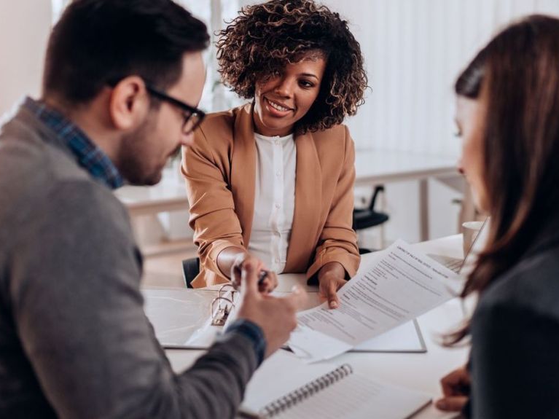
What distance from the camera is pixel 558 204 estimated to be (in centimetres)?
76

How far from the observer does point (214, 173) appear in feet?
6.17

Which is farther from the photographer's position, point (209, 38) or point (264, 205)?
point (264, 205)

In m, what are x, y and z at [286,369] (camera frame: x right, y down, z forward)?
(0.01, 0.28, 1.16)

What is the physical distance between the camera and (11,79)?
138 inches

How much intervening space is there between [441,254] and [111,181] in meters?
1.26

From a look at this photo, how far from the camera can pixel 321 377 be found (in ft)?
3.68

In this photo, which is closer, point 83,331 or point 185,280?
point 83,331

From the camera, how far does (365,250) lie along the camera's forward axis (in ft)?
8.49

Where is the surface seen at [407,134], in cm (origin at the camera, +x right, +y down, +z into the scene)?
(83, -49, 434)

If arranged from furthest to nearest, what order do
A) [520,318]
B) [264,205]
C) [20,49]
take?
1. [20,49]
2. [264,205]
3. [520,318]

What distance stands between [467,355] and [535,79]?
0.62 m

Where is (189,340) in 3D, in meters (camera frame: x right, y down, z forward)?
(-0.17, 0.26, 1.31)

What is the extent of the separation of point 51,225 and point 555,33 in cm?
63

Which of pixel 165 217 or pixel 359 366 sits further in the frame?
pixel 165 217

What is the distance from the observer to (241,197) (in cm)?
191

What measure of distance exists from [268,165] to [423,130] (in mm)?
2484

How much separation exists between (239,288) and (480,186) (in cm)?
69

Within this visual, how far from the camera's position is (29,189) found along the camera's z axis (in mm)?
741

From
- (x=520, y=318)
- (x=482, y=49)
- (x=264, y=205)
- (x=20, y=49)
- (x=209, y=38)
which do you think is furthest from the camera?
(x=20, y=49)

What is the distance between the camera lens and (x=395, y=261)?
149 centimetres

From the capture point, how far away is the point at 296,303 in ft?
3.69

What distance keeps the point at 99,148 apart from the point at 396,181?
2.82 metres
